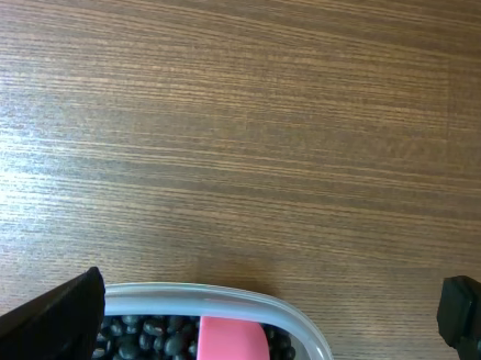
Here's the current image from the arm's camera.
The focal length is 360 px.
Q1. Is the pointing axis of your fingers within 2 in of the pink scoop seen at (231, 338)? Answer in JSON.
A1. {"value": false}

Q2. Tell me the along-axis distance from the gripper's tips to the pink scoop seen at (231, 338). Give it in inches. Answer in JSON.
A2. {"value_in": 2}

